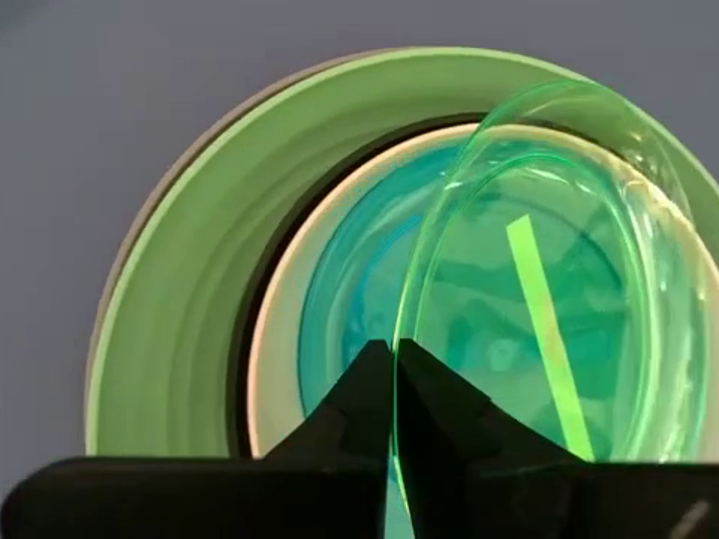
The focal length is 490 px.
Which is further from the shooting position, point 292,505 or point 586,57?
point 586,57

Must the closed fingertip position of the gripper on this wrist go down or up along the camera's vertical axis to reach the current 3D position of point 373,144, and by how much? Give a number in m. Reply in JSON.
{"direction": "up", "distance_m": 0.066}

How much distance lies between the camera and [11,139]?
18.0 centimetres

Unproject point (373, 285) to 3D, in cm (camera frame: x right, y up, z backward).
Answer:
(0.5, -0.6, -17.5)

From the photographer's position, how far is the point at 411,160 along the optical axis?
0.567 feet

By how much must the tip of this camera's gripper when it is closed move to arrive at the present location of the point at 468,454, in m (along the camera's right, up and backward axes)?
(0.007, -0.003, 0.050)

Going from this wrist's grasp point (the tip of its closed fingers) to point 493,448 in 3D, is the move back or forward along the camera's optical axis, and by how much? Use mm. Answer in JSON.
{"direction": "back", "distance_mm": 49}

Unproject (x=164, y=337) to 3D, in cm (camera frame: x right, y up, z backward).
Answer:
(-6.7, -2.3, -16.4)

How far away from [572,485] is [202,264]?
0.15 metres

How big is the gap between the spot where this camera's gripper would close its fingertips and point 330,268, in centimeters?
6.5

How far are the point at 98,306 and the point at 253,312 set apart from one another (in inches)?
2.69

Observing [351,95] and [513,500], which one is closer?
[513,500]

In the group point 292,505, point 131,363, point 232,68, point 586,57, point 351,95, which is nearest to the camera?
point 292,505

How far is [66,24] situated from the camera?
18.8 cm

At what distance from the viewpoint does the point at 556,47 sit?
0.24 meters

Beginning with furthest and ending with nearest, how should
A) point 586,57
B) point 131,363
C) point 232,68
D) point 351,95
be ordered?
point 586,57, point 232,68, point 351,95, point 131,363

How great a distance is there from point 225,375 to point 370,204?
0.268 ft

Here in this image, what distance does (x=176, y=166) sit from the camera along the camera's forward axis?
190 mm

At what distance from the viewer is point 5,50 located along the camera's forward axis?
18.2cm

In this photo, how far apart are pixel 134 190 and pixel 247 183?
0.05m

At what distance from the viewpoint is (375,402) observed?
74 millimetres

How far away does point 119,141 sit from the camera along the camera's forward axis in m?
0.19

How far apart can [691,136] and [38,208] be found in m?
0.30

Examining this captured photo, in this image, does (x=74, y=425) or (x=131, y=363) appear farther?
(x=74, y=425)

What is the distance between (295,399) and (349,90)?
0.11 meters

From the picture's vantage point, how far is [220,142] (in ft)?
0.53

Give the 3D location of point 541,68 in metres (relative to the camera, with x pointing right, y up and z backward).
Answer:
(0.069, 0.077, -0.188)
